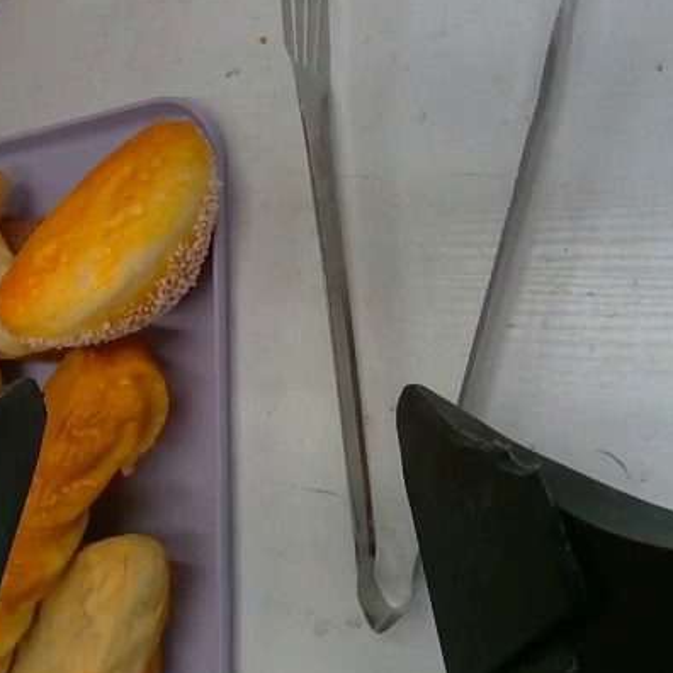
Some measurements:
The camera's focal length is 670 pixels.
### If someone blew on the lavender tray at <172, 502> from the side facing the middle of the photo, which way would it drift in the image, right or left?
left

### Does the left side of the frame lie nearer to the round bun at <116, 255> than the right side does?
yes

